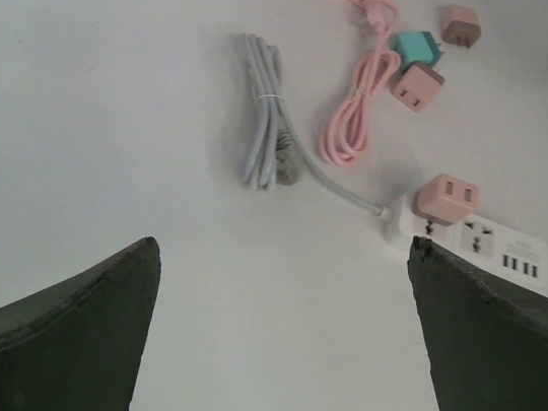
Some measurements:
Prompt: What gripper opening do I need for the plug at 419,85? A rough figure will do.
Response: approximately 4 centimeters

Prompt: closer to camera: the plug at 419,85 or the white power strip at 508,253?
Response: the white power strip

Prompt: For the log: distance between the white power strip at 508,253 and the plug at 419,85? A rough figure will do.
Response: approximately 20 centimeters

